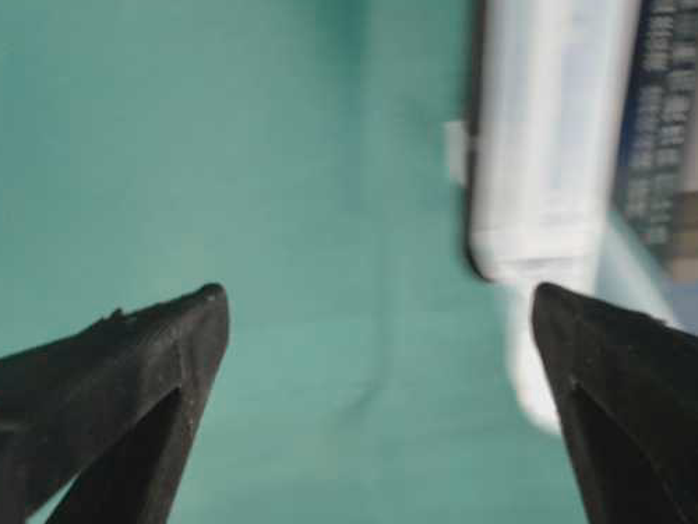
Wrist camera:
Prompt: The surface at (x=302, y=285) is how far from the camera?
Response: 15.7 in, roughly.

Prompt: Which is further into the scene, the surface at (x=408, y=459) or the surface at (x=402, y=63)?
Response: The surface at (x=408, y=459), by depth.

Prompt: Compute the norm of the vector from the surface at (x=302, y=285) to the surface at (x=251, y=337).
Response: It's about 1.4 in.

